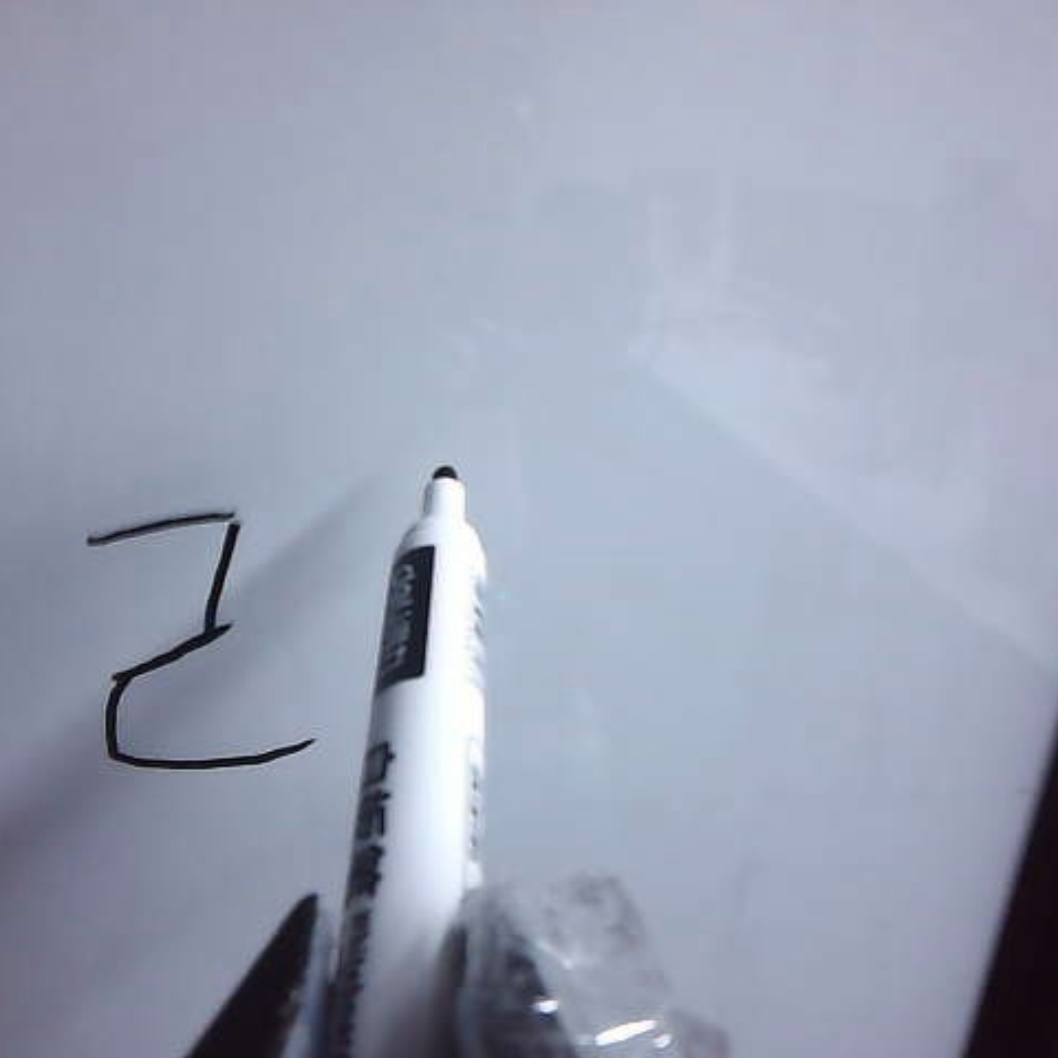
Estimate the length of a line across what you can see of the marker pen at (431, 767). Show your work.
Physical size: about 1.4 cm
Opposite edges: (364, 759), (482, 774)
Size in the image = sqrt((482 - 364)^2 + (774 - 759)^2) = 119 px
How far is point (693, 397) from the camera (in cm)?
23.3
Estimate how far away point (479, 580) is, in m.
0.146
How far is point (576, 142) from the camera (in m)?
0.213
